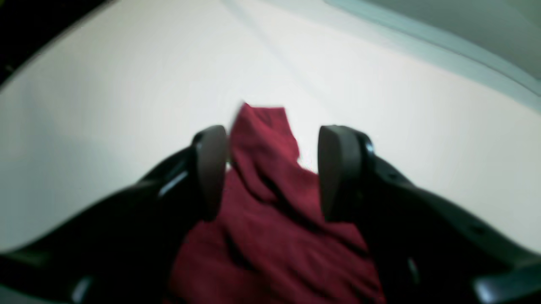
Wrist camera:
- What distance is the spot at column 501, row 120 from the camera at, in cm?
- about 34.2 cm
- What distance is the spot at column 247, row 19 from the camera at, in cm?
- about 35.7 cm
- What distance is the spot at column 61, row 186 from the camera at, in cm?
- about 18.9 cm
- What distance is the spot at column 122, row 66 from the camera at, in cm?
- about 26.5 cm
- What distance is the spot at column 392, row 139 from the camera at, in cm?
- about 28.3 cm
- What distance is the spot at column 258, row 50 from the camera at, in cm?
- about 32.6 cm
